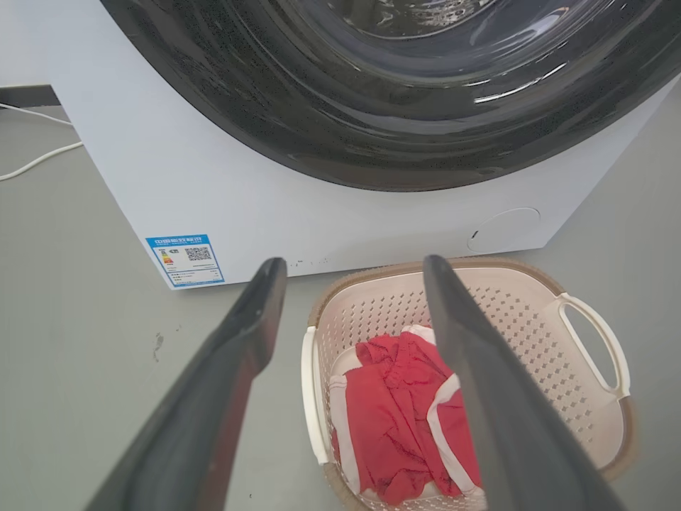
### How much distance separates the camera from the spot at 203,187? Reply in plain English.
Roughly 37.5 cm.

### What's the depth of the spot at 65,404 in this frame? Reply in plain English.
Around 45.5 cm.

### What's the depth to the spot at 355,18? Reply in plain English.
Maybe 30.0 cm.

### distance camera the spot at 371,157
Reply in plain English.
It's 33.7 cm away.

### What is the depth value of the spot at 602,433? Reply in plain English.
Maybe 32.0 cm.

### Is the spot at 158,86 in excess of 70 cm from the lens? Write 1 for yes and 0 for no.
0

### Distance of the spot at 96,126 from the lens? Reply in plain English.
About 30.5 cm.

